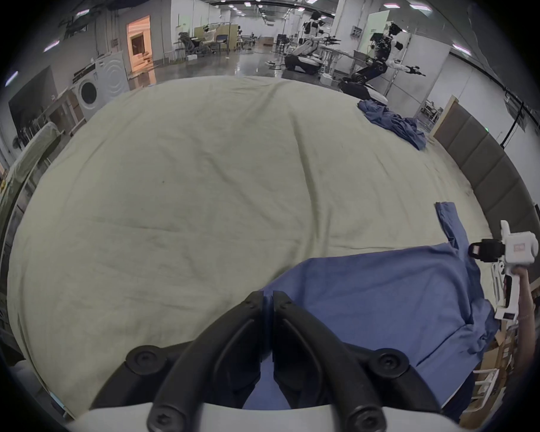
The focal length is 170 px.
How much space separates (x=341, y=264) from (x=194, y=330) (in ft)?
0.565

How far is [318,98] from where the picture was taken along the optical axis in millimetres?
494

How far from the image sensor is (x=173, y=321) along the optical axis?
12.5 centimetres

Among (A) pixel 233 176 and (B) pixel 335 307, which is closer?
(B) pixel 335 307

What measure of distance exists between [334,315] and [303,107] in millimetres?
490

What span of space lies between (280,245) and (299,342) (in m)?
0.125

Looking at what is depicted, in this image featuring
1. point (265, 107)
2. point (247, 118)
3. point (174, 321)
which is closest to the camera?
point (174, 321)

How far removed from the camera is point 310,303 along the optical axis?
152mm

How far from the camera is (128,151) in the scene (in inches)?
9.60

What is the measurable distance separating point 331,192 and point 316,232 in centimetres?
7.6

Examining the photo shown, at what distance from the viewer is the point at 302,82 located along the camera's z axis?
0.597 meters

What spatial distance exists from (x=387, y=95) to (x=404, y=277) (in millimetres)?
3754

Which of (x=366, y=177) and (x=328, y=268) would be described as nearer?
(x=328, y=268)

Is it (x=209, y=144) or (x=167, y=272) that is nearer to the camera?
(x=167, y=272)

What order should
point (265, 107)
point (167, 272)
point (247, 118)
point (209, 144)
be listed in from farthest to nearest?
point (265, 107), point (247, 118), point (209, 144), point (167, 272)

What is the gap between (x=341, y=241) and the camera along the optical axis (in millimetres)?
196

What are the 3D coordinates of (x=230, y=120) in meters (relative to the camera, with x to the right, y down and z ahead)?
(-0.084, -0.203, 0.316)

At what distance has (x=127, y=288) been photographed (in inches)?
5.13

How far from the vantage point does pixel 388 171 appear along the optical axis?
304mm

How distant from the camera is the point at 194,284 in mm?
149

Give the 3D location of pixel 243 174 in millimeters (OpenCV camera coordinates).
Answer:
(-38, -58, 233)

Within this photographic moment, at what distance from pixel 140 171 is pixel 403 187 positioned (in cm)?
50.3

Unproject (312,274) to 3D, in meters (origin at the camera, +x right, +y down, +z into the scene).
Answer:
(0.046, 0.062, 0.168)
